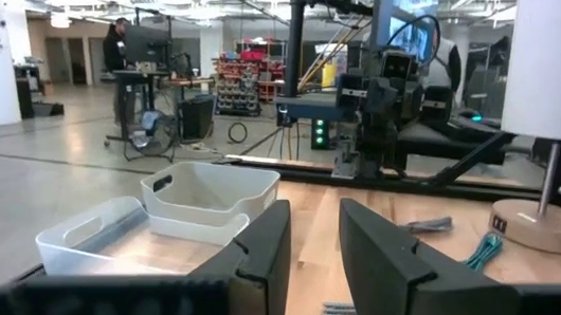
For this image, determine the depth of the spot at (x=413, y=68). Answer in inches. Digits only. 22.8
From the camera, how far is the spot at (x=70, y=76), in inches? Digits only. 226.4
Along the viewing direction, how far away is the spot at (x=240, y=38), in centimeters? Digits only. 549.9
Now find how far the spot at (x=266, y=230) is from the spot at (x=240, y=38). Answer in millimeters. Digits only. 5790
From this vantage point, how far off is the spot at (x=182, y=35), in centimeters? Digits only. 546.3
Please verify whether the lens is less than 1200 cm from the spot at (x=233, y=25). yes
